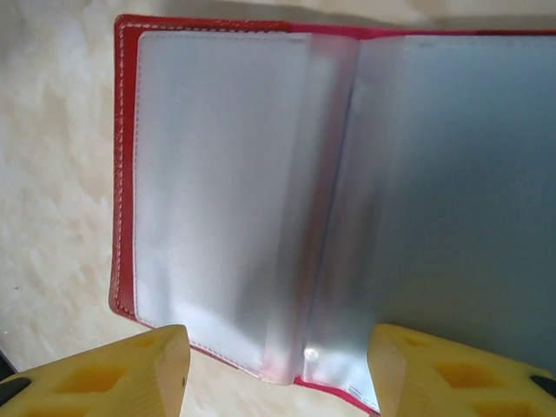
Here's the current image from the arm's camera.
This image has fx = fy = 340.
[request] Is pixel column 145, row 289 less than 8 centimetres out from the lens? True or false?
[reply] false
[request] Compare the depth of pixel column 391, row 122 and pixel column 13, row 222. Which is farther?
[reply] That would be pixel column 13, row 222.
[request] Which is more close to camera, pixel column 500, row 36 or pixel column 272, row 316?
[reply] Pixel column 500, row 36 is nearer the lens.
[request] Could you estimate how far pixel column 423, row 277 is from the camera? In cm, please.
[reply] 8.2 centimetres or so.
